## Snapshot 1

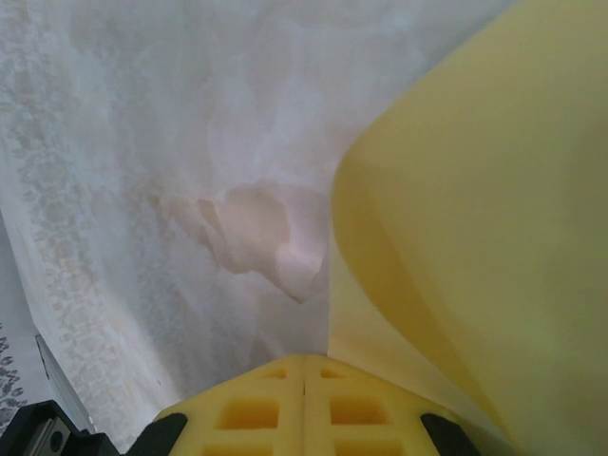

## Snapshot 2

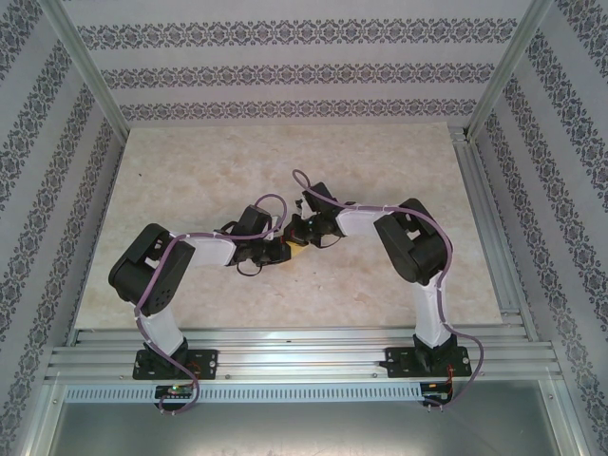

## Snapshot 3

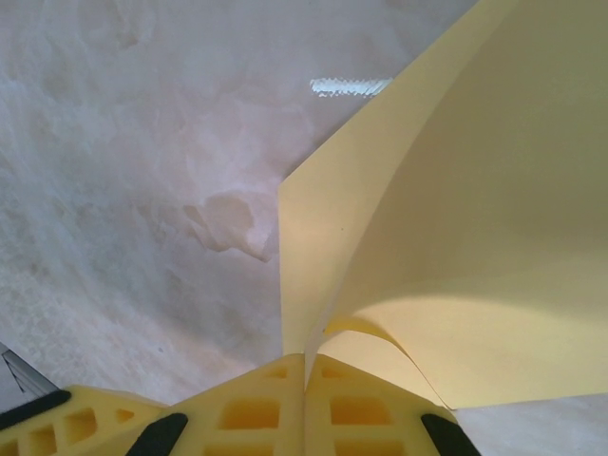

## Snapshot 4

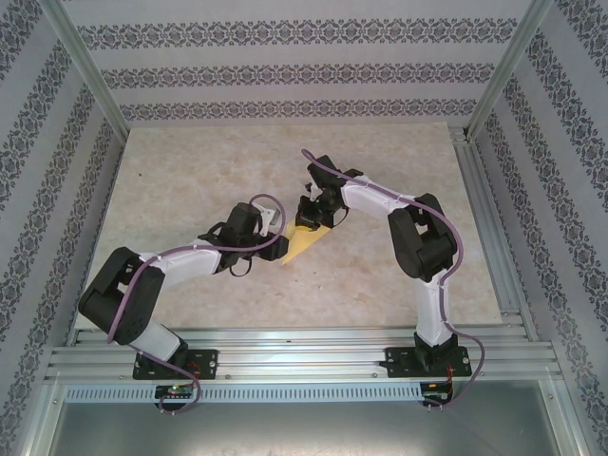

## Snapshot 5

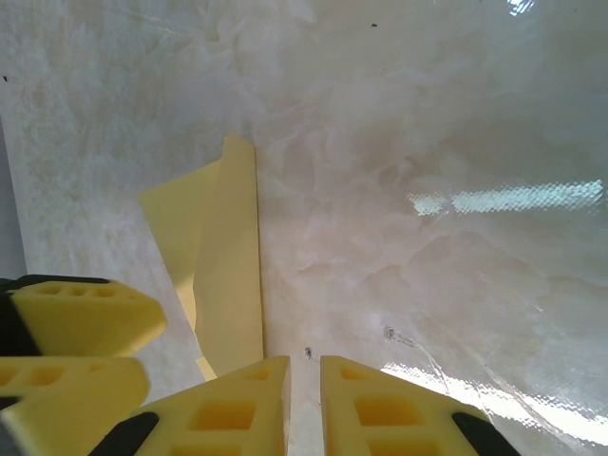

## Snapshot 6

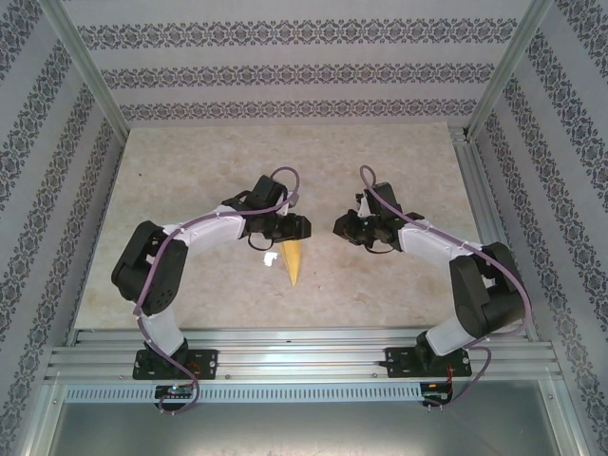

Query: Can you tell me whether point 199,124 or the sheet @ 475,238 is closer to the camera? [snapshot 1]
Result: the sheet @ 475,238
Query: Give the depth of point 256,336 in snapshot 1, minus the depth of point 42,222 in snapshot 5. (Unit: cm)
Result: -38.6 centimetres
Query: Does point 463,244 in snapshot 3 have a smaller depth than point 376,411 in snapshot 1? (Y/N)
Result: N
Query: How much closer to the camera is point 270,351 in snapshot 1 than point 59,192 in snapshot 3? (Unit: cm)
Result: 11.7 centimetres
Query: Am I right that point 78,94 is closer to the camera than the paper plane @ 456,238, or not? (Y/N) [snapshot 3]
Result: N
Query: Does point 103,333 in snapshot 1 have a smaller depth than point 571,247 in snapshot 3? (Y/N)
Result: N
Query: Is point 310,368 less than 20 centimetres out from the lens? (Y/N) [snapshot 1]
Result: Y
